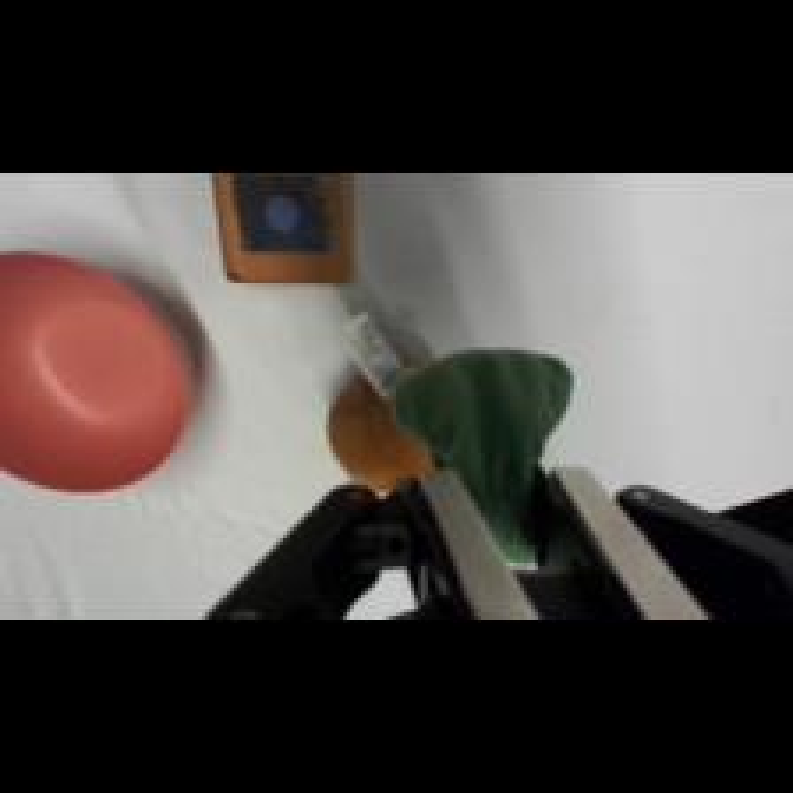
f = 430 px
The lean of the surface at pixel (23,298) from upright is 38°.
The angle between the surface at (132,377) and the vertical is 88°.
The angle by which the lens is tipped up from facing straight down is 19°.
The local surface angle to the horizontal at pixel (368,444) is 25°.
